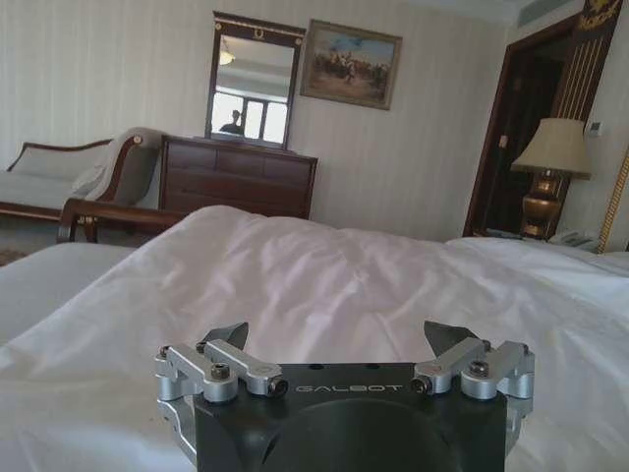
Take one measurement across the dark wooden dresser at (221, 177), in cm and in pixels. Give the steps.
Real size ~ 112.1 cm
Edges: (162, 172), (312, 186)
Size in pixels = sqrt((312 - 162)**2 + (186 - 172)**2) = 151 px
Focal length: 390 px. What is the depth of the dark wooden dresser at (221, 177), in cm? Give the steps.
Distance from the camera = focal length * real size / size in pixels = 390 * 112.1 / 151 = 289.5 cm
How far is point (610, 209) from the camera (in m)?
2.14
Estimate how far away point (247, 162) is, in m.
2.91
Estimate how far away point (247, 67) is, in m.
3.17
